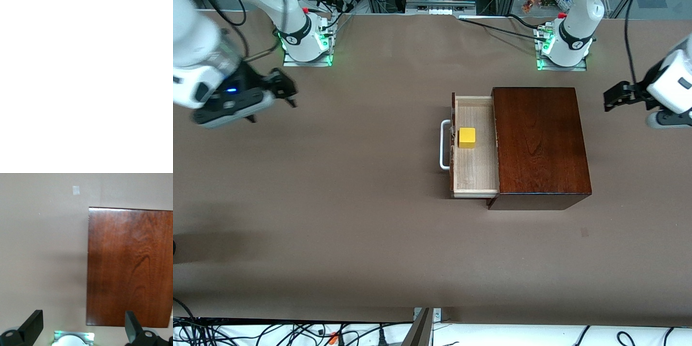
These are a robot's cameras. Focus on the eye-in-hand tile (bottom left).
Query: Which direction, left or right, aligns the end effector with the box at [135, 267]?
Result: right
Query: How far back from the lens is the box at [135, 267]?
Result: around 376mm
